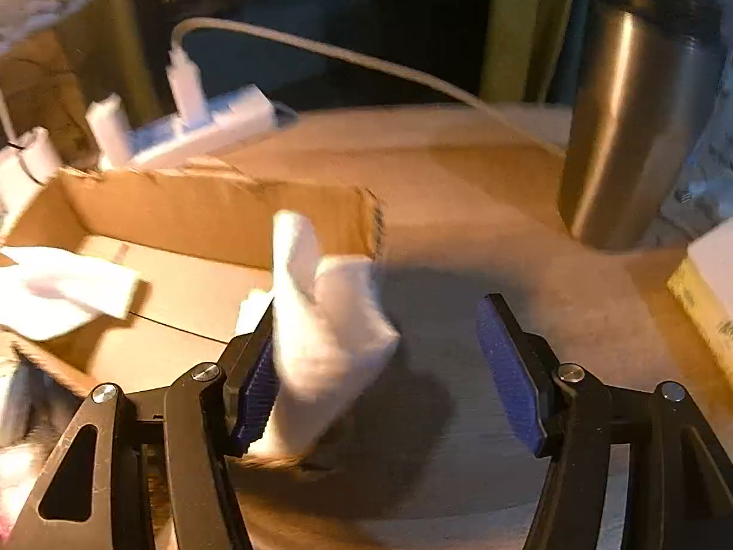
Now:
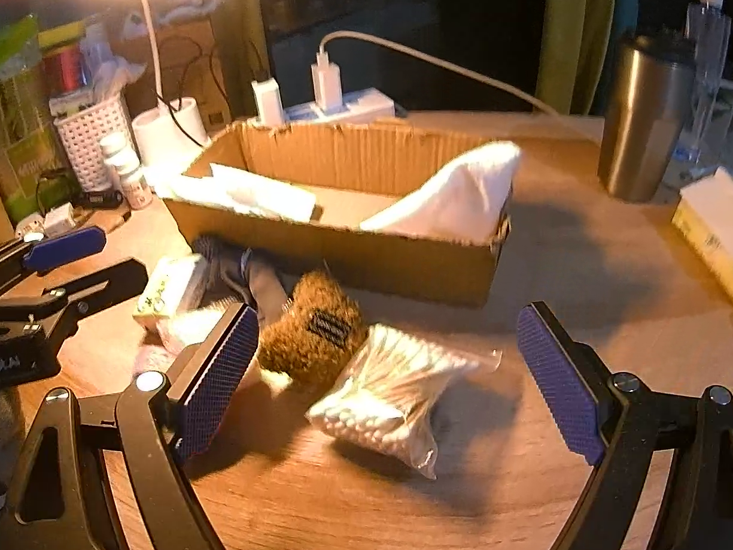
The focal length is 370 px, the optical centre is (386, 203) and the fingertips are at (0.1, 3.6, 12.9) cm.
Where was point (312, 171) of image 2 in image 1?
[141, 230]
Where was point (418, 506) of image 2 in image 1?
out of view
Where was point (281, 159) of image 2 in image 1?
[107, 216]
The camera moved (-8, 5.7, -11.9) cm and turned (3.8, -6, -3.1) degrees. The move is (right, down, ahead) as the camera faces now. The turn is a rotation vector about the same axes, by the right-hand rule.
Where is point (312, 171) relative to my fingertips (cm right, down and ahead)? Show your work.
In image 1: (141, 230)
Lens distortion: too large to triangulate
Depth by eye: about 35.6 cm
Right of the camera = (x - centre x) * depth / focal length = (312 - 386) * 35.6 / 370 = -7.1 cm
Down from the camera = (y - centre y) * depth / focal length = (171 - 203) * 35.6 / 370 = -3.1 cm
Offset = (right, down, depth) - fingertips = (-7.1, -3.1, 35.6) - (0.1, 3.6, 12.9) = (-7.2, -6.7, 22.7) cm
Between the fingers? no
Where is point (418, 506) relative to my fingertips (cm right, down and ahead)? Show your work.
In image 1: out of view, so can't triangulate
Depth by eye: about 14.3 cm
Right of the camera: about 1.7 cm
Down from the camera: about 15.7 cm
Offset = (right, down, depth) - fingertips = (1.7, 15.7, 14.3) - (0.1, 3.6, 12.9) = (1.6, 12.1, 1.4) cm
Between the fingers? no
